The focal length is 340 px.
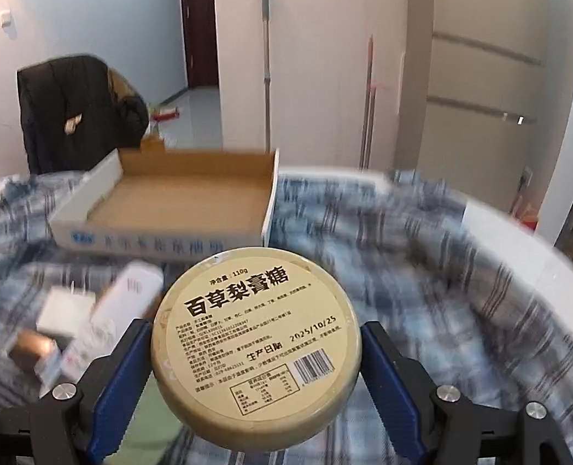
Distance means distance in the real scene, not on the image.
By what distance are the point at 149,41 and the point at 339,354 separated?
3.833m

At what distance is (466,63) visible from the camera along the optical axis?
3.282 ft

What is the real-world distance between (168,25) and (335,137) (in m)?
3.019

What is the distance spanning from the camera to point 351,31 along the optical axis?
1.402 m

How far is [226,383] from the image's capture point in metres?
0.086

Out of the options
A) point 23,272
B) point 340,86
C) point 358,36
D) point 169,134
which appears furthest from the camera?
point 169,134

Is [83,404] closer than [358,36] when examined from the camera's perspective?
Yes

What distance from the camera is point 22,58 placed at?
1390 mm

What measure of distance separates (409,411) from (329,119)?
1731mm

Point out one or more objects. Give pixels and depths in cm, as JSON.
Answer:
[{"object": "round tin", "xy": [257, 342], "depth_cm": 9.6}]

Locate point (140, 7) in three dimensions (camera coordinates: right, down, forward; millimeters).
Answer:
(-1418, -2323, 2627)

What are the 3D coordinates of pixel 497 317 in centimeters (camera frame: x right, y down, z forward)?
(18.6, 7.2, 24.6)

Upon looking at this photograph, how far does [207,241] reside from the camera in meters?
0.295

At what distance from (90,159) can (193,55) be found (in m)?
3.247

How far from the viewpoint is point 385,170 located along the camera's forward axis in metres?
1.792

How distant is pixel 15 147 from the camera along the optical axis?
1.518 metres

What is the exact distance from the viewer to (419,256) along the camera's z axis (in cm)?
33.0

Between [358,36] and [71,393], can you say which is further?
[358,36]
